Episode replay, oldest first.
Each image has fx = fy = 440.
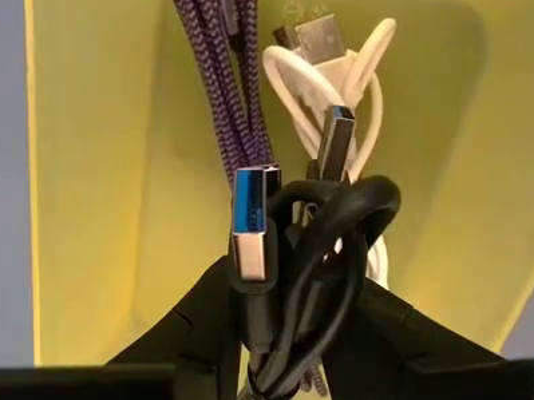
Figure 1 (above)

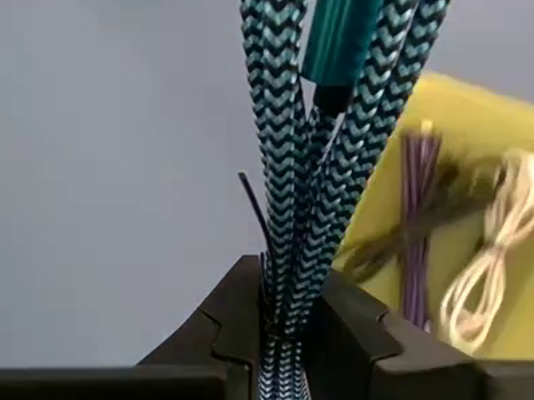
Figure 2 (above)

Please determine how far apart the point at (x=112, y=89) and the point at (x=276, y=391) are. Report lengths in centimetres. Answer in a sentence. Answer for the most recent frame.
distance from the point at (x=112, y=89) to the point at (x=276, y=391) is roughly 34.7 centimeters
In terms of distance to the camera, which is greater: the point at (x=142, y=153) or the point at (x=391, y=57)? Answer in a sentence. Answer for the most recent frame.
Comparing the point at (x=142, y=153) with the point at (x=391, y=57), the object at greater depth is the point at (x=142, y=153).
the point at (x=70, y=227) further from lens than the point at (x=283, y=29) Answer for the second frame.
yep
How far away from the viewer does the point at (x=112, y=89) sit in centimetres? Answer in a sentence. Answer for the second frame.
The point at (x=112, y=89) lies at roughly 37.7 centimeters from the camera.
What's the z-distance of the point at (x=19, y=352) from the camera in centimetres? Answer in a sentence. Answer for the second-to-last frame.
The camera is separated from the point at (x=19, y=352) by 22.8 centimeters.
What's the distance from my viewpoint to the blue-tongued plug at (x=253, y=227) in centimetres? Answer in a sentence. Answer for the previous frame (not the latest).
The camera sees the blue-tongued plug at (x=253, y=227) at a depth of 7.6 centimeters.
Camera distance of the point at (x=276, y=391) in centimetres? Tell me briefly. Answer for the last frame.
The camera depth at the point at (x=276, y=391) is 8.9 centimeters.
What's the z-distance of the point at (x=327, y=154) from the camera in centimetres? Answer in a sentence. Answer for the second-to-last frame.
The point at (x=327, y=154) has a depth from the camera of 10.4 centimeters.
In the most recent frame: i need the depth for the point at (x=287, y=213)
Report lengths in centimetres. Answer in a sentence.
From where the picture was taken, the point at (x=287, y=213) is about 7.6 centimeters away.
